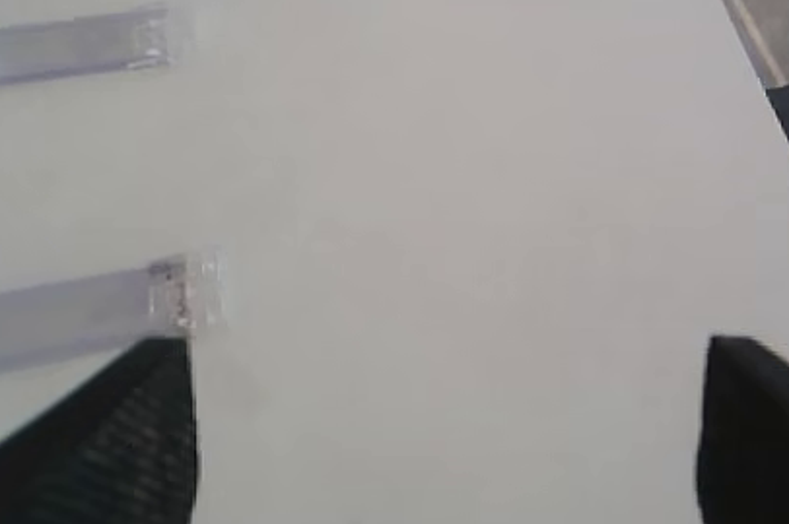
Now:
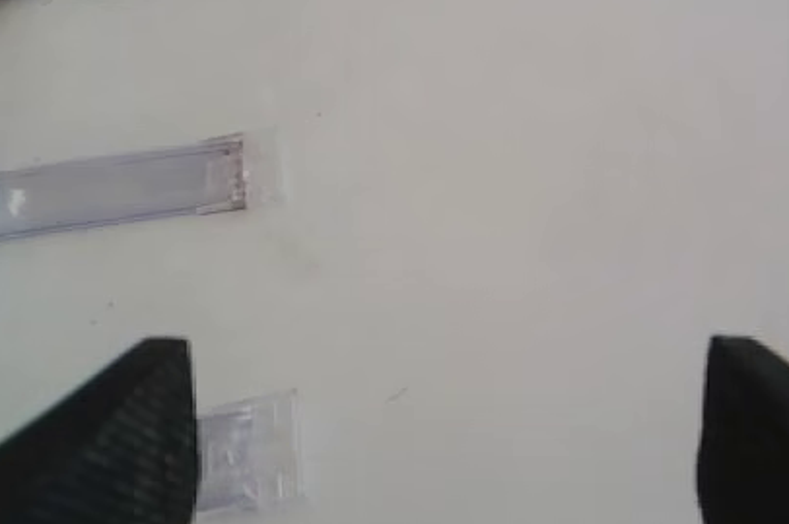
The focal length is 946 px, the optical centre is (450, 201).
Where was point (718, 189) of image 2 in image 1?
[646, 301]
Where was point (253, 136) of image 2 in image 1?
[195, 257]
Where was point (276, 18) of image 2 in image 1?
[212, 116]
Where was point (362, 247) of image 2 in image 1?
[308, 376]
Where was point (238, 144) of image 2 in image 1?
[180, 267]
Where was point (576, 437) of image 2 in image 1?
out of view
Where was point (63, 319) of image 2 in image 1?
hidden
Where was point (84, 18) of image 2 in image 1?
[12, 119]
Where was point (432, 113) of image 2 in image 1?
[372, 223]
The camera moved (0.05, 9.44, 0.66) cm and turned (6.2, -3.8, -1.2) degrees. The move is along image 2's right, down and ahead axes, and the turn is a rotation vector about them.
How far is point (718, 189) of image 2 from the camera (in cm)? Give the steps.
In image 1: (646, 301)
Lens distortion: small
Corrected for the turn = (646, 301) rotated by (-6.2, 3.8, 1.2) degrees = (713, 414)
Disparity in y = 414 - 189 = 225 px
Pixels from centre = 414 - 201 = 213 px
Depth = (focal length * move down - pixels from centre * move ahead) / disparity = (946 * 9.44 - 213 * 0.66) / 225 = (8930.24 - 140.58) / 225 = 8789.66 / 225 = 39.1 cm
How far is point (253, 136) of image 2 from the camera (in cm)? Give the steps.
In image 1: (195, 257)
Lens distortion: small
Corrected for the turn = (195, 257) rotated by (-6.2, 3.8, 1.2) degrees = (256, 354)
Disparity in y = 354 - 136 = 218 px
Pixels from centre = 354 - 201 = 153 px
Depth = (focal length * move down - pixels from centre * move ahead) / disparity = (946 * 9.44 - 153 * 0.66) / 218 = (8930.24 - 100.98) / 218 = 8829.26 / 218 = 40.5 cm
